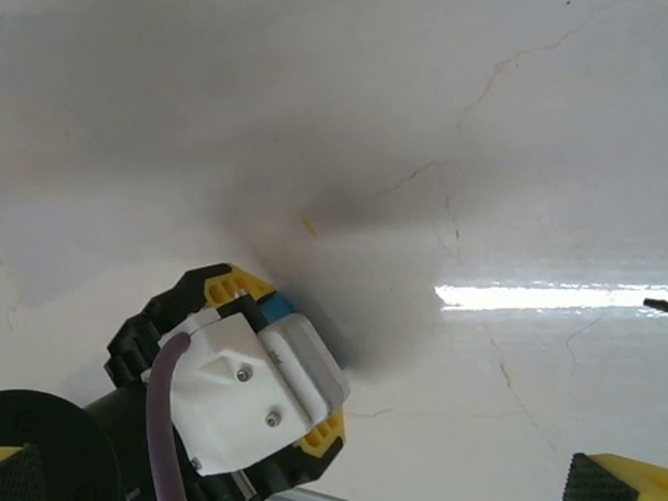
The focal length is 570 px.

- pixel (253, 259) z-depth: 34.7 centimeters
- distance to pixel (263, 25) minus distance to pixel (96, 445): 12.0 centimeters
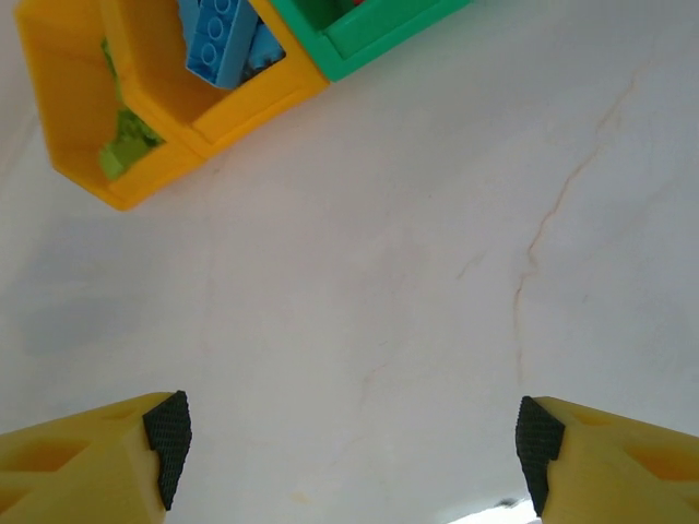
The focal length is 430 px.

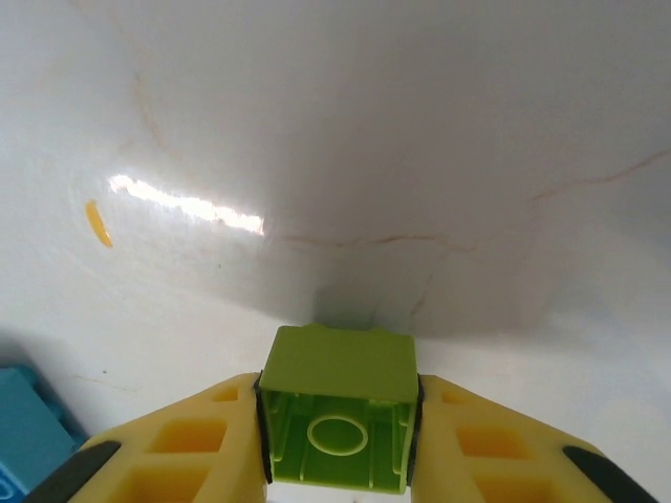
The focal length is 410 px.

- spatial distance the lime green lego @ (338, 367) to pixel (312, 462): 2.6 centimeters
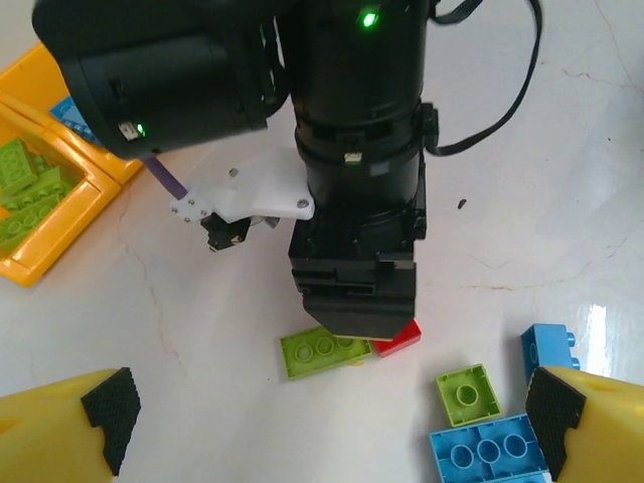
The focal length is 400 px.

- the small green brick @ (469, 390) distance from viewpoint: 25.3 centimeters
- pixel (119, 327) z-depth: 33.7 centimeters
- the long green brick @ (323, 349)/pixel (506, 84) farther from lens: Pixel (506, 84)
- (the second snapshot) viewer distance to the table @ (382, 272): 29.1 centimeters
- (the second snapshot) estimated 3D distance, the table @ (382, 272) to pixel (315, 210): 7.0 centimeters
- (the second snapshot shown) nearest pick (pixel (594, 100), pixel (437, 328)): Pixel (594, 100)
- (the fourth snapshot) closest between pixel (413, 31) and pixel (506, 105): Pixel (413, 31)
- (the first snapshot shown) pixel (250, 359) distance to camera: 20.8 centimeters
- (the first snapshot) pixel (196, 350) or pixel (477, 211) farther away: Pixel (477, 211)
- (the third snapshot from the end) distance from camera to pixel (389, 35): 23.8 centimeters
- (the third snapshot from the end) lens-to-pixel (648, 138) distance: 21.0 centimeters
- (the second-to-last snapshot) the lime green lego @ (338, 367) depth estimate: 8.7 centimeters
